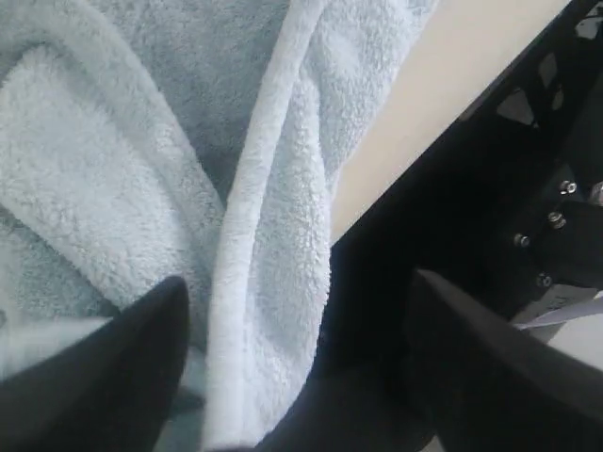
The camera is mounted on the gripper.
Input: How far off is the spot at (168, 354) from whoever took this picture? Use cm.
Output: I'd estimate 10.1 centimetres.
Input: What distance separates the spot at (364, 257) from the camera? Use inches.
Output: That's 11.3 inches.
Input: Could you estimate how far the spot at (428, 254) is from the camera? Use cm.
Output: Somewhere near 30.6 centimetres.
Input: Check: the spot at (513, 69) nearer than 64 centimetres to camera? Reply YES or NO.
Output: YES.
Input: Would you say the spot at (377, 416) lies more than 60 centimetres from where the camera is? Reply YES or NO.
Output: NO.
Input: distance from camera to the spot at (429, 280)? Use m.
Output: The camera is 0.111 metres from the spot at (429, 280).
